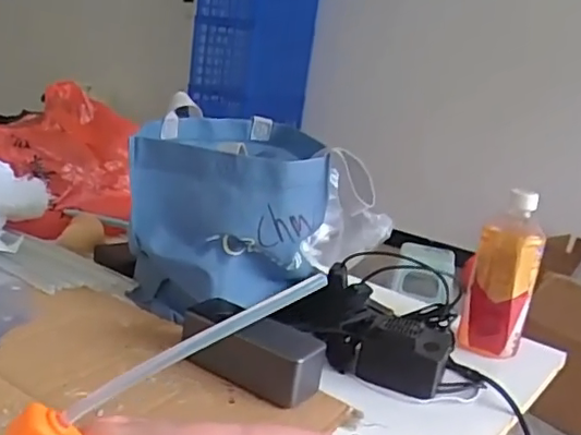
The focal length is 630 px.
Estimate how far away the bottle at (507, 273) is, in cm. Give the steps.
Opposite edges: (523, 190), (480, 355)
Actual size ≈ 19.0 cm
Size in the image = sqrt((523 - 480)^2 + (355 - 190)^2) = 171 px
Depth = focal length * actual size / size in the image = 630 * 19.0 / 171 = 70.0 cm
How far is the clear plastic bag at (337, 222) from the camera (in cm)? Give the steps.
Opposite edges: (326, 149), (326, 270)
Actual size ≈ 17.4 cm
Size in the image = 270 - 149 = 121 px
Depth = focal length * actual size / size in the image = 630 * 17.4 / 121 = 90.6 cm
